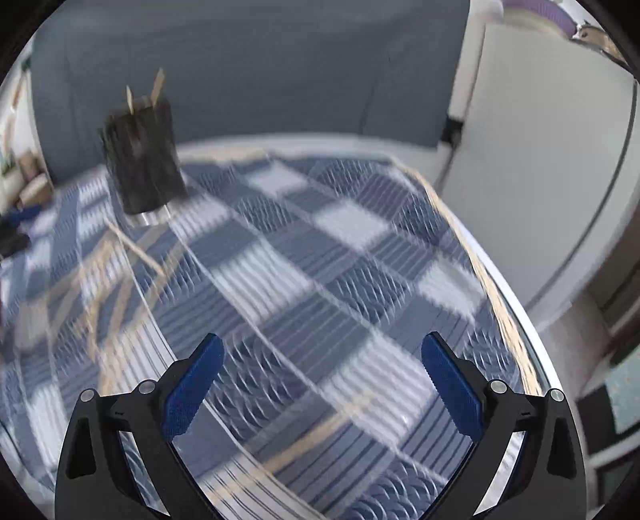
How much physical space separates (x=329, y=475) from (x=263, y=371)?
0.09 m

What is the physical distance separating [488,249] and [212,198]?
2.175 ft

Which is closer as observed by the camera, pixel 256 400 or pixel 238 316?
pixel 256 400

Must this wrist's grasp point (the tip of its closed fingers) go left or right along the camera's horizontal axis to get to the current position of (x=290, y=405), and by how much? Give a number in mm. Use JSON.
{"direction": "left", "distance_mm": 21}

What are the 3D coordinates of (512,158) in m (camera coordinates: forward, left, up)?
(0.419, -0.467, 0.260)

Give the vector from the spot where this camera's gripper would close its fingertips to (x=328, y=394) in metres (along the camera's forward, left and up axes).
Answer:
(0.028, -0.005, -0.054)

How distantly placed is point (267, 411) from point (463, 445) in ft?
0.50

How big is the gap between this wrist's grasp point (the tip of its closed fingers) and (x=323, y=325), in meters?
0.07

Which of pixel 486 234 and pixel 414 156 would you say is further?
pixel 414 156

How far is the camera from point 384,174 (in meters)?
0.33

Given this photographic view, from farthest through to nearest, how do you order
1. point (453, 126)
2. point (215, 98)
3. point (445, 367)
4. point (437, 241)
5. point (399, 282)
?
point (453, 126) > point (215, 98) > point (437, 241) > point (399, 282) > point (445, 367)

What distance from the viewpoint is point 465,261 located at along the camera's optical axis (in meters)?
0.26

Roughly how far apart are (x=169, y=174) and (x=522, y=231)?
0.71 m

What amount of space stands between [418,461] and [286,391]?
0.360ft

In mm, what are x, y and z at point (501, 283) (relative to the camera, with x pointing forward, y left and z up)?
(243, -223, -22)

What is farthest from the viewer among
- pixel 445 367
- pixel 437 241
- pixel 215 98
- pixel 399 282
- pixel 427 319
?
pixel 215 98

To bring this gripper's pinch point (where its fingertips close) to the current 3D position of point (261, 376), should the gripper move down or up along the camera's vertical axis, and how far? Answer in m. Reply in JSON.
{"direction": "down", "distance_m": 0.043}

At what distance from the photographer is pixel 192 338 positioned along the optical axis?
0.569 ft

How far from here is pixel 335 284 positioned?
0.23 meters

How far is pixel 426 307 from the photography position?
0.22 meters

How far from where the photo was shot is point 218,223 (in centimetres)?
27.5

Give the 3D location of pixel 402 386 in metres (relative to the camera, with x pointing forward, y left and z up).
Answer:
(0.164, -0.062, -0.091)

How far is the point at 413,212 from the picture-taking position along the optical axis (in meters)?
0.30

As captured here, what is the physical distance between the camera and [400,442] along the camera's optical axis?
13.3 cm

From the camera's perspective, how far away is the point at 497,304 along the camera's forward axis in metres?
0.22

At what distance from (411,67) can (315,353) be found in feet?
2.09

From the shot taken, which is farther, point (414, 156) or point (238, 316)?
point (414, 156)
